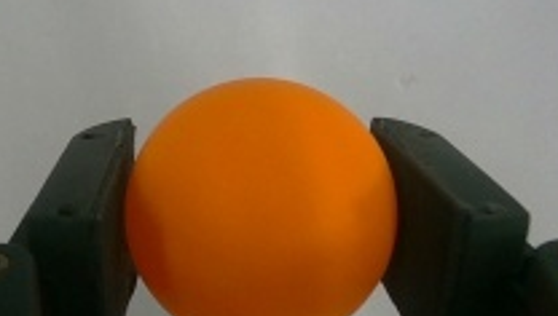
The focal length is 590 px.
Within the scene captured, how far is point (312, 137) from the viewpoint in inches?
3.53

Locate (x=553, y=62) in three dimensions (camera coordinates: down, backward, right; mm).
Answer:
(-29, -189, 83)

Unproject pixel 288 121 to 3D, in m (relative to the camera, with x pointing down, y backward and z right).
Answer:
(-0.005, -0.090, 0.001)

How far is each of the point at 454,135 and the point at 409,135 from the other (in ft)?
0.288

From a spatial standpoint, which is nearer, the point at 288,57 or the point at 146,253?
the point at 146,253

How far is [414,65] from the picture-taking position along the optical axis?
18.5 centimetres

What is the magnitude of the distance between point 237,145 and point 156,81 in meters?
0.098

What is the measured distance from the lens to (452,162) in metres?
0.093

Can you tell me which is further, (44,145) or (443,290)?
(44,145)

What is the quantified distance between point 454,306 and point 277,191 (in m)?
0.029

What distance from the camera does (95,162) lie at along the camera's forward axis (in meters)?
0.090

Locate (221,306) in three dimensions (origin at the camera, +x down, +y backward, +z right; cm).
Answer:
(2.2, -8.6, -0.9)

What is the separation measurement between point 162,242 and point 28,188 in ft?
0.347

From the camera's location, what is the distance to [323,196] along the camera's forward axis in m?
0.086

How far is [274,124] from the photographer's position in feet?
0.294

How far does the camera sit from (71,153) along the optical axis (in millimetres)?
94

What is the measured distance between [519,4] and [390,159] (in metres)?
0.112

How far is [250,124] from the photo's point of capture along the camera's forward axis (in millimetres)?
89

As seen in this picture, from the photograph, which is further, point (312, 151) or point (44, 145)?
point (44, 145)

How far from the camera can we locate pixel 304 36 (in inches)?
7.16

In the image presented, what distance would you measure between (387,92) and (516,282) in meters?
0.111
